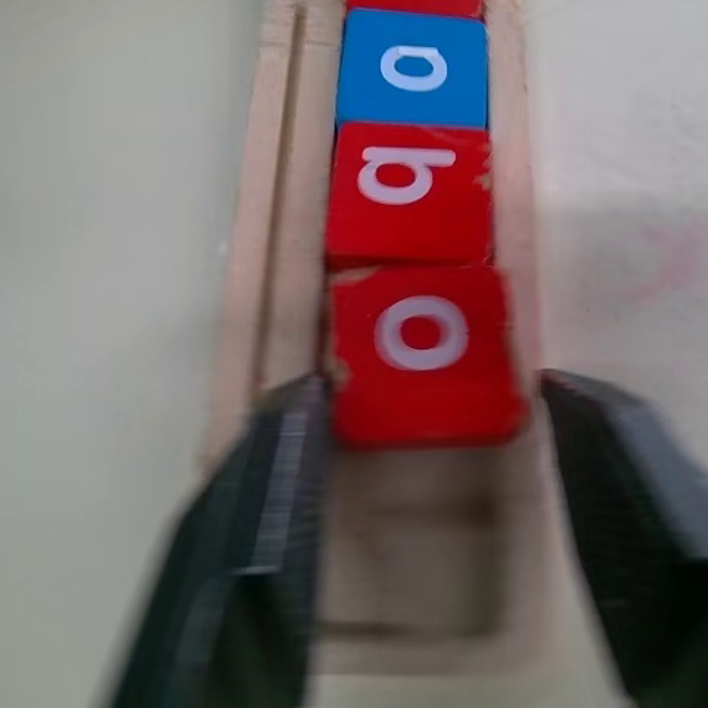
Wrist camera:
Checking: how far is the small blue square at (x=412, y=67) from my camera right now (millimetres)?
Depth: 123 mm.
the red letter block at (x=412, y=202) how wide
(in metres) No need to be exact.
It measures about 0.03 m.
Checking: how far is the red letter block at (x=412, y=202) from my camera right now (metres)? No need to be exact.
It's about 0.11 m away.
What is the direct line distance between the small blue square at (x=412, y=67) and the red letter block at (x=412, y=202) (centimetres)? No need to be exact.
That's roughly 3 cm.
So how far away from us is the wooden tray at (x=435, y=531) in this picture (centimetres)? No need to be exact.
I'd estimate 9 cm.
